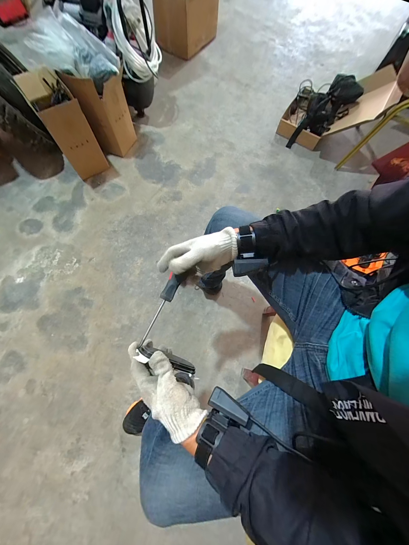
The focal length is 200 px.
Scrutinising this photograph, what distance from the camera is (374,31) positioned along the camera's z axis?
4.218 ft

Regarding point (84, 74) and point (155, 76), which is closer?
point (84, 74)

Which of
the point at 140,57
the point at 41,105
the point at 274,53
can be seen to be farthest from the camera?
the point at 274,53

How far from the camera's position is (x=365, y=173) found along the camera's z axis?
112.7 cm

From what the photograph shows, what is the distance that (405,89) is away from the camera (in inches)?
30.56

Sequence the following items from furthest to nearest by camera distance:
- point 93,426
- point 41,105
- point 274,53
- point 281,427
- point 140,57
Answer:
point 274,53, point 140,57, point 41,105, point 93,426, point 281,427

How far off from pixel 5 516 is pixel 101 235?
1.05 meters

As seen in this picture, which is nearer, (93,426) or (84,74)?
(93,426)

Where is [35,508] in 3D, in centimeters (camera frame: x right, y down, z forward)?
(-56.3, 78.6, 66.6)

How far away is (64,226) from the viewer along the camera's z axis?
1.02 metres

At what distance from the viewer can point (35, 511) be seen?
0.66 metres

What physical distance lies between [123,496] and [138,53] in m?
1.90

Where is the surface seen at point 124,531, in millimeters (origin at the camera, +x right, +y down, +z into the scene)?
(-263, 852, 658)

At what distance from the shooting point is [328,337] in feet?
1.15

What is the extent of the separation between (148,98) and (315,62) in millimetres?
1092

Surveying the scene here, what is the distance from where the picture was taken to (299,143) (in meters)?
1.17

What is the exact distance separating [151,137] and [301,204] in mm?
1015

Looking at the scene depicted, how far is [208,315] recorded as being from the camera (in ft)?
2.90

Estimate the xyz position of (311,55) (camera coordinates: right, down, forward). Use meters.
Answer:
(0.690, -1.405, 1.294)

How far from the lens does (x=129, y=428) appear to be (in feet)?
2.29

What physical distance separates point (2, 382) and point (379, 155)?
229.6 centimetres

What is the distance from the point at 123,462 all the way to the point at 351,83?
1893 millimetres

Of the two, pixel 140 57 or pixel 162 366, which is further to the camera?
pixel 140 57
